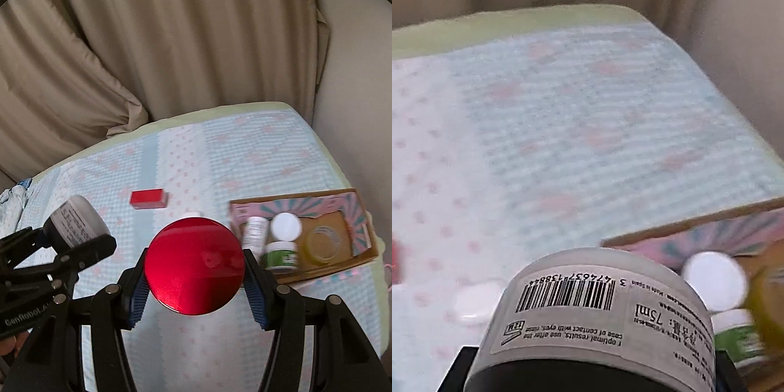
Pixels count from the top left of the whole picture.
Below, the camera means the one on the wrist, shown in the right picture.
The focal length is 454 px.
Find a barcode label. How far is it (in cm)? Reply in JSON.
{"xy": [596, 353], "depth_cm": 7.4}
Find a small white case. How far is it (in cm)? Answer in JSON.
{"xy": [478, 305], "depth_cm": 42.7}
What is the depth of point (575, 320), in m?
0.079
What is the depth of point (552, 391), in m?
0.072
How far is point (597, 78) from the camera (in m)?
0.646
